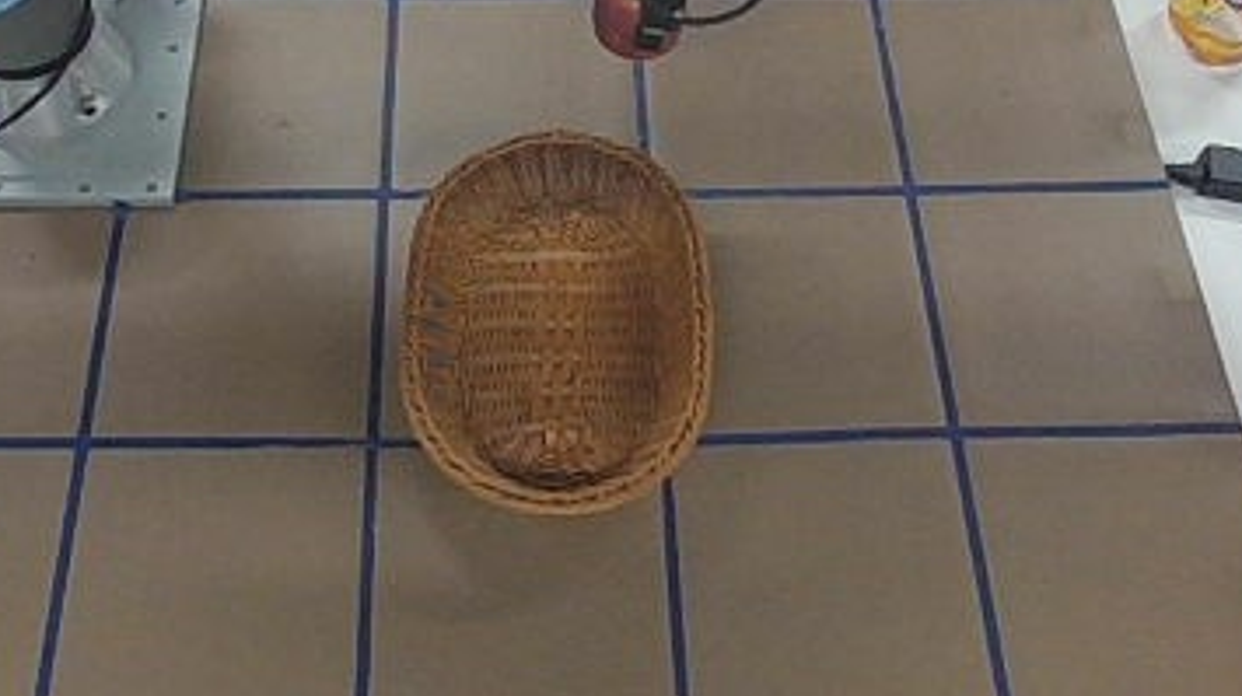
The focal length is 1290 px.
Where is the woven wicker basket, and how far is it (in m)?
(561, 288), 1.109 m
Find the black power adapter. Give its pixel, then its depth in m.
(1233, 173), 1.258 m
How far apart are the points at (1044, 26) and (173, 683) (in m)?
0.995
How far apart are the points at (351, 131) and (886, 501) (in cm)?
57.8
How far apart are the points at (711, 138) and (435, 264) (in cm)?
30.9
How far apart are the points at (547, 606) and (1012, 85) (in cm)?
66.8
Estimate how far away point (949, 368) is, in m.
1.087
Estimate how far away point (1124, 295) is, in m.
1.118
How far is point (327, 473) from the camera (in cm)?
104.5
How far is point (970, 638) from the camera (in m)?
0.977
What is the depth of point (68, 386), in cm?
108.7
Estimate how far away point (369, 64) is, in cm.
125.7
